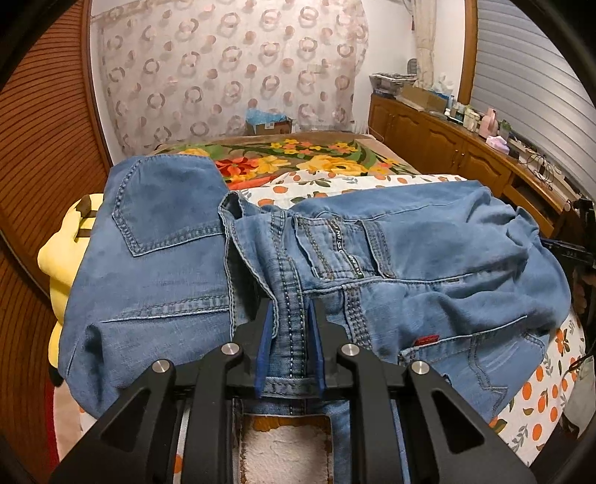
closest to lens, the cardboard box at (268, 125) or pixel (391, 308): Pixel (391, 308).
